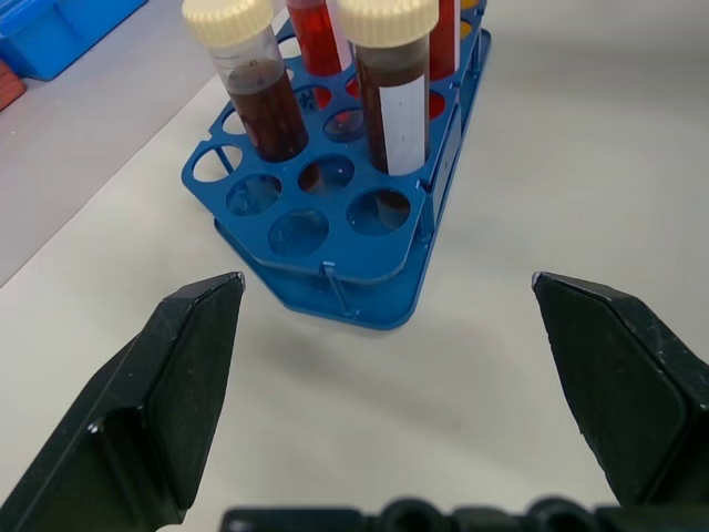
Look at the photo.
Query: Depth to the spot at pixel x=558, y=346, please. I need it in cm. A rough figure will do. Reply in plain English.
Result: From where the picture was taken, the spot at pixel x=558, y=346 is about 9 cm away.
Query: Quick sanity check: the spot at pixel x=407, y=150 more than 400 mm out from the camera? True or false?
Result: False
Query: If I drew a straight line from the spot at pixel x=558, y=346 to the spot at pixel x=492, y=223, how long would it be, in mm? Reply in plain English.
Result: The distance of the spot at pixel x=558, y=346 from the spot at pixel x=492, y=223 is about 143 mm.
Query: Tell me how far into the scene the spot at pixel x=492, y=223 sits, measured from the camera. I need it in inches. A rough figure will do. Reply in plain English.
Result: The spot at pixel x=492, y=223 is at a depth of 9 in.
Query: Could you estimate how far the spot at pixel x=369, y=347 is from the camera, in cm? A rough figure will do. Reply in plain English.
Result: Along the camera's viewing axis, the spot at pixel x=369, y=347 is 20 cm out.
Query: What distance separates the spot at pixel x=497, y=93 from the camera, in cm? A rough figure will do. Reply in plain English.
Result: The spot at pixel x=497, y=93 sits 28 cm from the camera.
